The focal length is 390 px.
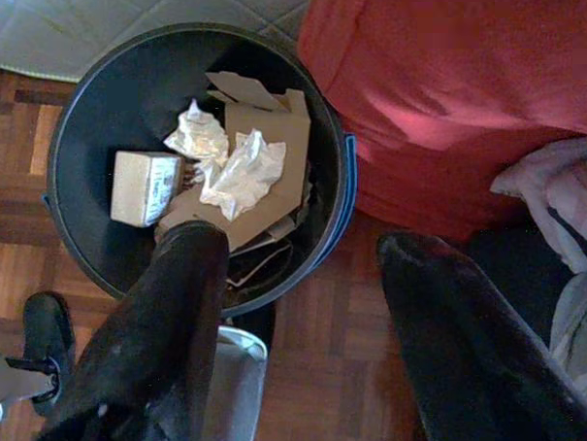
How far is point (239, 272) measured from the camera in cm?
44.5

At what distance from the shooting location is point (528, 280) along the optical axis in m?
0.418

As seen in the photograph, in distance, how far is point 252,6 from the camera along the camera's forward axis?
0.401 metres

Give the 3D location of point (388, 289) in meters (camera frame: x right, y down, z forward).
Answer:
(0.023, 0.017, 0.097)

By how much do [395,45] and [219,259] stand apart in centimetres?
17.0

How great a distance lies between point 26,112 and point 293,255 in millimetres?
529

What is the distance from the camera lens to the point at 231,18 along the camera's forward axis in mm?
423

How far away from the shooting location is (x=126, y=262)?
0.401 meters

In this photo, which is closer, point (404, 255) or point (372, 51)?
point (404, 255)

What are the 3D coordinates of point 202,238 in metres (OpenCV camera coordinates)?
(-0.020, 0.004, 0.085)

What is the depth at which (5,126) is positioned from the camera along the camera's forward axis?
25.15 inches

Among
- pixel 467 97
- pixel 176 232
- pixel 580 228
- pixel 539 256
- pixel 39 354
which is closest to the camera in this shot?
pixel 176 232

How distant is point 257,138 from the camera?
16.02 inches

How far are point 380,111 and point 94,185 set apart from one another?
11.72 inches

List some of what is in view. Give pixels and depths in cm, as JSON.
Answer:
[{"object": "bin", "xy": [90, 114], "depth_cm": 37.5}]

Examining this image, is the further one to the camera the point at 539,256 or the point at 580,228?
the point at 539,256

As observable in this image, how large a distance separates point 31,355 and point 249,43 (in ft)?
1.815

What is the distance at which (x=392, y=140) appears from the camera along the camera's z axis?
349 mm
